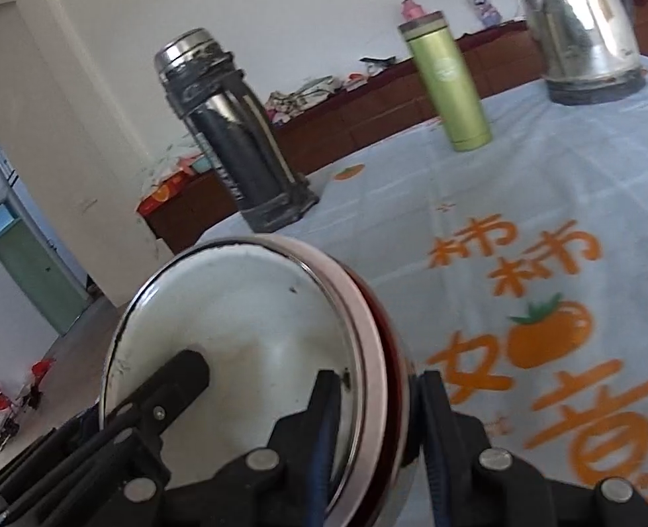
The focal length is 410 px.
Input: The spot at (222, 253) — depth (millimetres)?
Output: 142 millimeters.
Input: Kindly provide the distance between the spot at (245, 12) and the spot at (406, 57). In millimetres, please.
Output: 1084 millimeters.
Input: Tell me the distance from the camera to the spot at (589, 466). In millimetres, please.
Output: 134 millimeters.
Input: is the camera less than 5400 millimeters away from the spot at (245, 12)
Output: Yes.
